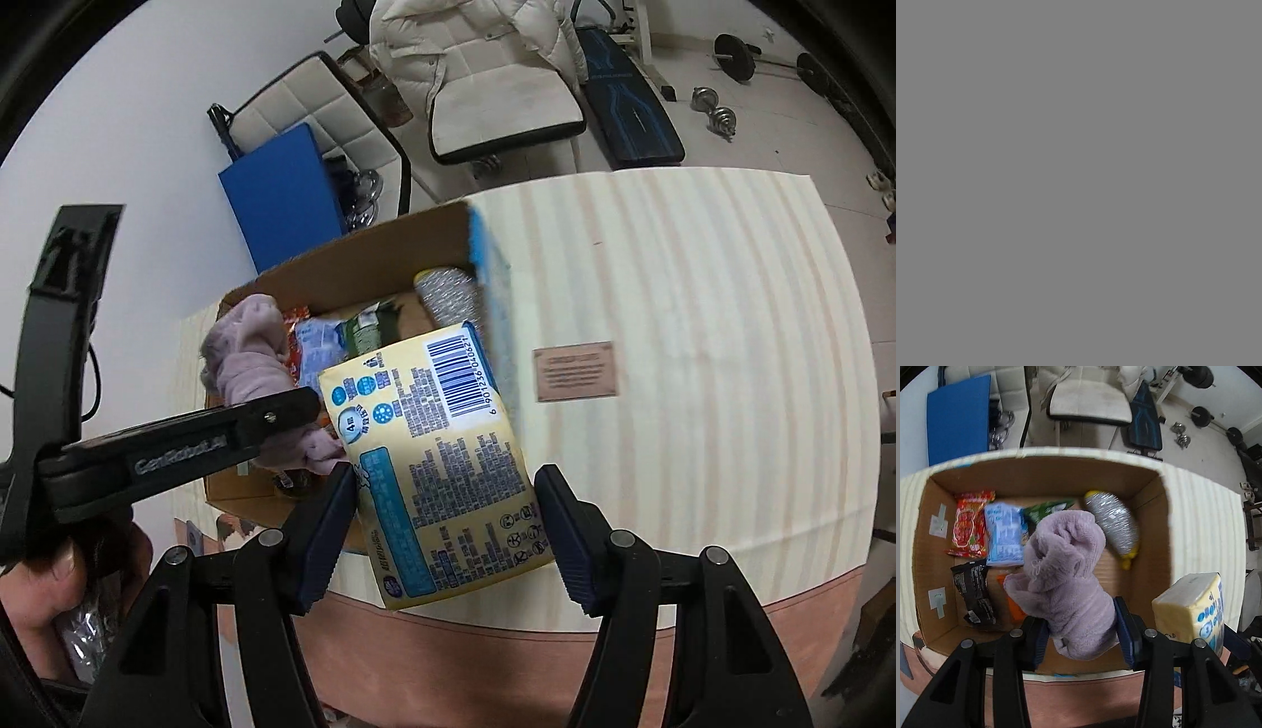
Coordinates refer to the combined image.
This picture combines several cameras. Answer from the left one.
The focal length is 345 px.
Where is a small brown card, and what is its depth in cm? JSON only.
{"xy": [577, 371], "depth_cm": 28.4}
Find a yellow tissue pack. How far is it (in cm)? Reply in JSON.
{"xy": [437, 448], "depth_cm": 10.8}
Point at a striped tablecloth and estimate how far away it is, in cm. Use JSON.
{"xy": [701, 337], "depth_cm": 24.1}
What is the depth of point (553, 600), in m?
0.26
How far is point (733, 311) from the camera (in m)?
0.23
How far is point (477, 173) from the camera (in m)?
1.13
